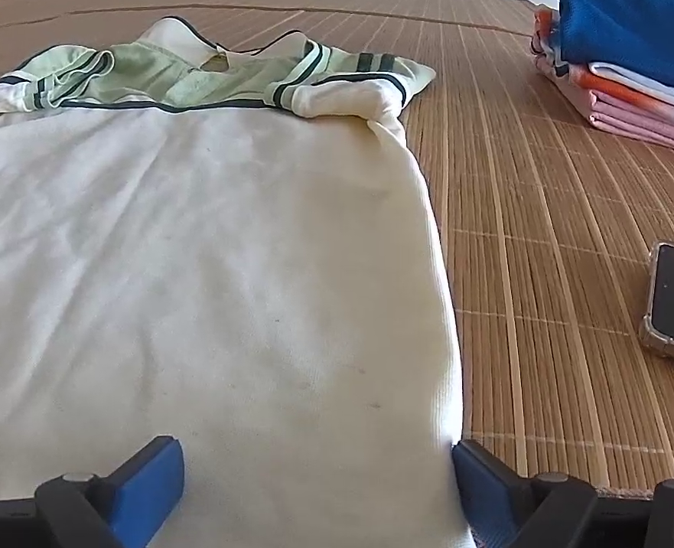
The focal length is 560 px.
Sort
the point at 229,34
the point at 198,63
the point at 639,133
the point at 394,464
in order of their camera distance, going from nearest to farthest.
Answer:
the point at 394,464, the point at 639,133, the point at 198,63, the point at 229,34

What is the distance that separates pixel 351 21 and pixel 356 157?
0.560 metres

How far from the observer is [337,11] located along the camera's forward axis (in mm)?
893

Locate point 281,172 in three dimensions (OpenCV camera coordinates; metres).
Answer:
(-0.030, -0.054, 0.301)

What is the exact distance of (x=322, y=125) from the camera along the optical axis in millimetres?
347

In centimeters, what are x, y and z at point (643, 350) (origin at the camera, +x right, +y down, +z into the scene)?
(12.6, 2.9, 20.8)

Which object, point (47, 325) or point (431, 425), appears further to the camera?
point (47, 325)

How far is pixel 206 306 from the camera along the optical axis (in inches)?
8.47

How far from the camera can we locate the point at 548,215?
0.953 feet

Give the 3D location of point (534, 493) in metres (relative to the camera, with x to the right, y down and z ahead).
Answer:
(0.036, 0.039, 0.093)

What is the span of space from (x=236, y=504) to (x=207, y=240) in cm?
13.5

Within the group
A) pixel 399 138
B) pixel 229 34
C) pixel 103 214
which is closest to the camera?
pixel 103 214

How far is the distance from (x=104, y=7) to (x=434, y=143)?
0.918 meters

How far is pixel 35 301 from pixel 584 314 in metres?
0.231

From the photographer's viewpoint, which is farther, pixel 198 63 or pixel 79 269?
pixel 198 63

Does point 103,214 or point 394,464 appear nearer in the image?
point 394,464

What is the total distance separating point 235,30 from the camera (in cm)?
70.3

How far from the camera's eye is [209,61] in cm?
48.3

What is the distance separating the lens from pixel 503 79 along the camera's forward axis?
20.31 inches

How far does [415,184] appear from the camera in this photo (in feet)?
0.908

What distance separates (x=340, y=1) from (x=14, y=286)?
97.7 cm

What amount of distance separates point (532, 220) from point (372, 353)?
13.8cm

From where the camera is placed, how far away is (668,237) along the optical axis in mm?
284
